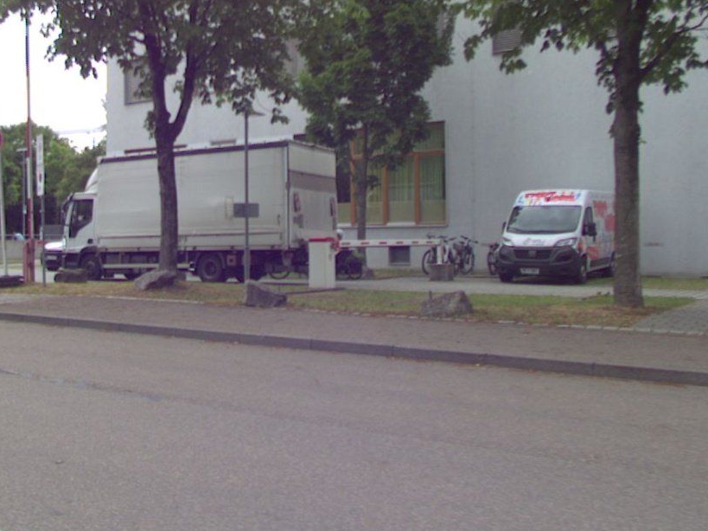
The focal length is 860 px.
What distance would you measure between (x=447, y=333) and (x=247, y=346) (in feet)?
7.79

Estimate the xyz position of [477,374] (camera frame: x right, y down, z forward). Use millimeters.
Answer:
(1129, 1000, 8767)

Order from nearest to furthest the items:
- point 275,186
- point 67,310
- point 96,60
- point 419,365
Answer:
point 419,365 < point 67,310 < point 96,60 < point 275,186

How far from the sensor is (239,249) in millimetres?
21412

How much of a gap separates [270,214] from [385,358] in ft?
38.9

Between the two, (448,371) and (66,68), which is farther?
(66,68)

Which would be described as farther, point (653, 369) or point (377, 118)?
point (377, 118)

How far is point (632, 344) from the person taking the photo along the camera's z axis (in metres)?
9.99

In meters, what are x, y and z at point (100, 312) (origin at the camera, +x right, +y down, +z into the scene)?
(-3.88, 0.73, 12.90)

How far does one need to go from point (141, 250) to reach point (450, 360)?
15013mm

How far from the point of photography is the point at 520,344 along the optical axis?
9838mm

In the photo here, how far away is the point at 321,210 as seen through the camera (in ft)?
72.5

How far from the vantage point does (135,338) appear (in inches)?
431

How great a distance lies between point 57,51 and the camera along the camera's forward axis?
17626 mm

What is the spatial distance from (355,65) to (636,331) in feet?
54.6

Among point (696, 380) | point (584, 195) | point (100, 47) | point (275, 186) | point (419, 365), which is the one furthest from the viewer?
point (584, 195)

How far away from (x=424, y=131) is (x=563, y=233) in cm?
532

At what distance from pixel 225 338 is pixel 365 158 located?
69.9 ft

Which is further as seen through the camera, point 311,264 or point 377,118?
point 377,118

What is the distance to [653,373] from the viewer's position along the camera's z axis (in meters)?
8.49

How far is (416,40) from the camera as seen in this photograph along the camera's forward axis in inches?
1010

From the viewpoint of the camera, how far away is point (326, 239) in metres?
22.4

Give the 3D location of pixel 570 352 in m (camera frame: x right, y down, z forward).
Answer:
(2.10, 0.83, 9.36)
